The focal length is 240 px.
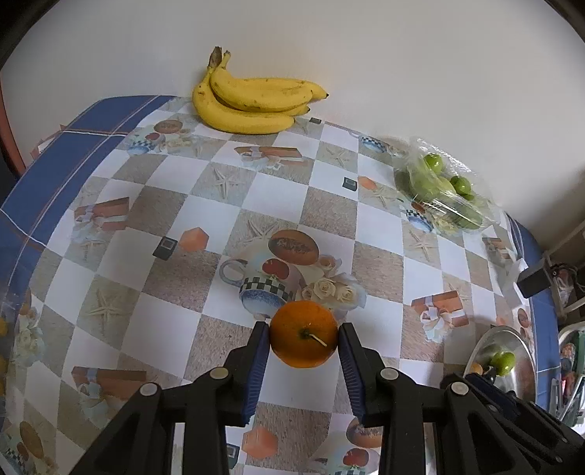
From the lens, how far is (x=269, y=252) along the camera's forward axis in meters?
0.238

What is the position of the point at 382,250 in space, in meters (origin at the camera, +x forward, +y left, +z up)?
(0.265, -0.104, -0.014)

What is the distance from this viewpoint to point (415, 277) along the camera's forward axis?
0.841 ft

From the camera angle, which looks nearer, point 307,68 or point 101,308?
point 101,308

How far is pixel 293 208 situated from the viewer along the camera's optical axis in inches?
10.73

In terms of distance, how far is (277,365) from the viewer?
0.596 feet

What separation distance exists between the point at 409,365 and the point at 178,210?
29.8 cm

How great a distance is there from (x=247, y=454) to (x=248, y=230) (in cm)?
21.3

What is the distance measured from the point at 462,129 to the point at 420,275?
319 mm

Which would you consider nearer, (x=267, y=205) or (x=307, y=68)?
(x=267, y=205)

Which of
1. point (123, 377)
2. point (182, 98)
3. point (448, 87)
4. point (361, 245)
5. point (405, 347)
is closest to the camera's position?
point (123, 377)

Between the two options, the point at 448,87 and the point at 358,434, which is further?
the point at 448,87

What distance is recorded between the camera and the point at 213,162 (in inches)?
11.44

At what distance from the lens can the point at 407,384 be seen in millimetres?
63

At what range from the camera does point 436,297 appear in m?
0.248

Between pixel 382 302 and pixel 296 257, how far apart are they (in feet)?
0.334

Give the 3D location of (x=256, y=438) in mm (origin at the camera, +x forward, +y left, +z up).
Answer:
(142, 31, -160)

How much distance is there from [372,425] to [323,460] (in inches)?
5.85

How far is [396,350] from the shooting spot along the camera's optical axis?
0.206 m

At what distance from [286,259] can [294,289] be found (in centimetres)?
3.3

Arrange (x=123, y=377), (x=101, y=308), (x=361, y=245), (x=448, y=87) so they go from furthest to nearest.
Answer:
(x=448, y=87) → (x=361, y=245) → (x=101, y=308) → (x=123, y=377)

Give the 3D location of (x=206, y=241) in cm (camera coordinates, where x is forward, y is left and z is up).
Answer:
(23.1, 8.7, -0.3)

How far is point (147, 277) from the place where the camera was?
0.652 feet
